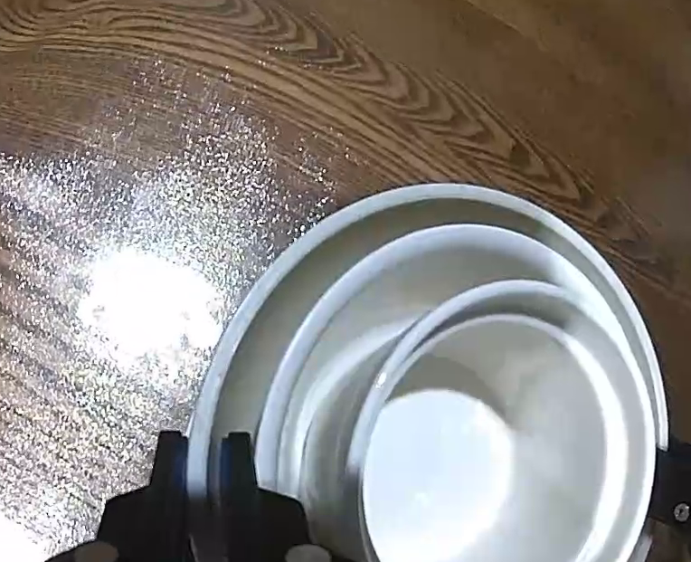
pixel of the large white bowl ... (424, 212)
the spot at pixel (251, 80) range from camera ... 21.6 cm
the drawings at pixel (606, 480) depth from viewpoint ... not in frame
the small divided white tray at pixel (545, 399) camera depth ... small divided white tray not found
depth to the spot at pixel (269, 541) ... 8.2 cm
